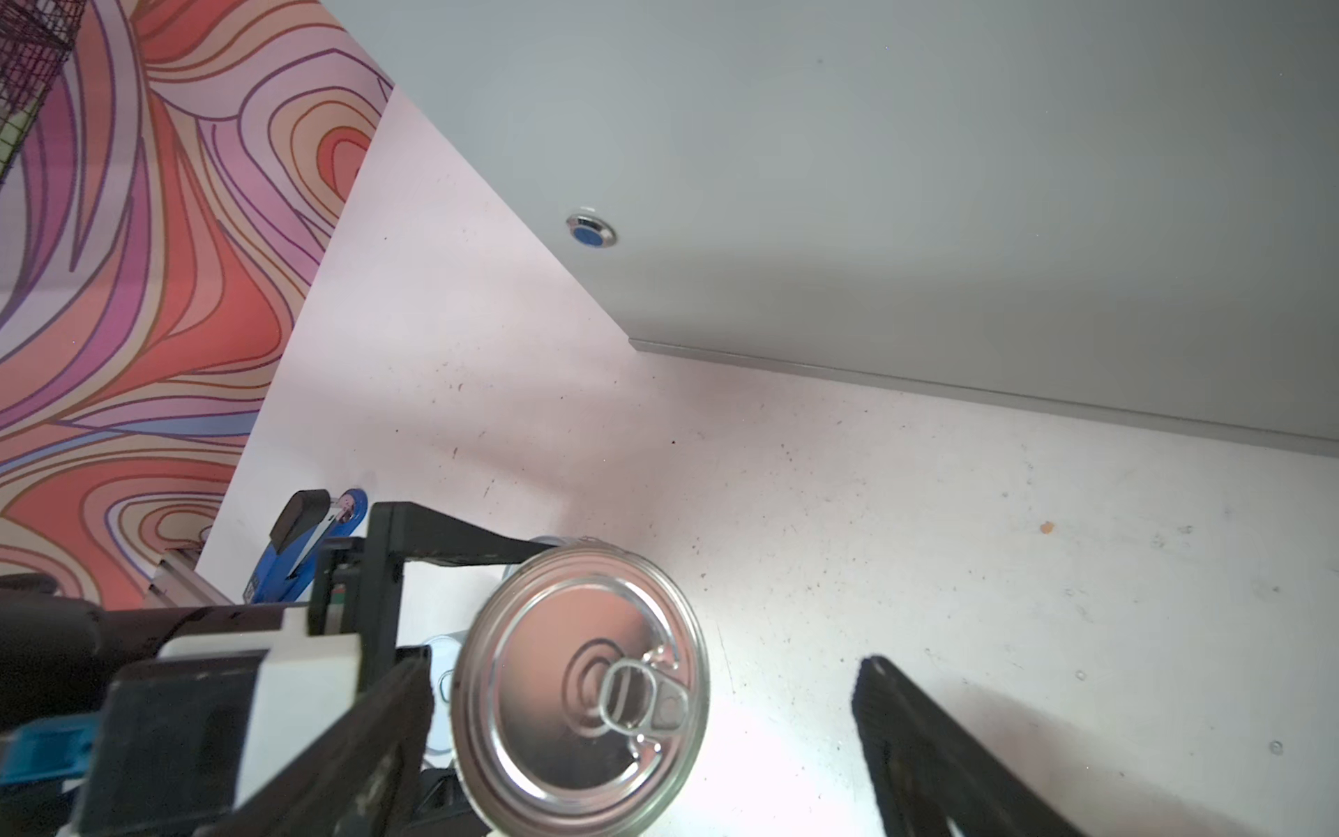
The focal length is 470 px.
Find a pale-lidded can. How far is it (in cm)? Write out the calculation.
Location: (579, 681)
Opposite edges: (451, 688), (708, 688)
Span in the image = 708 - 451 = 257 px
True span ≈ 8.4 cm
Distance = focal length * true span / span in the image = 470 * 8.4 / 257 = 15.4 cm
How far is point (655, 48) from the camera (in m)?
0.136
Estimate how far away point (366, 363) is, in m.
0.542
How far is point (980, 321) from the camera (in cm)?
22.5
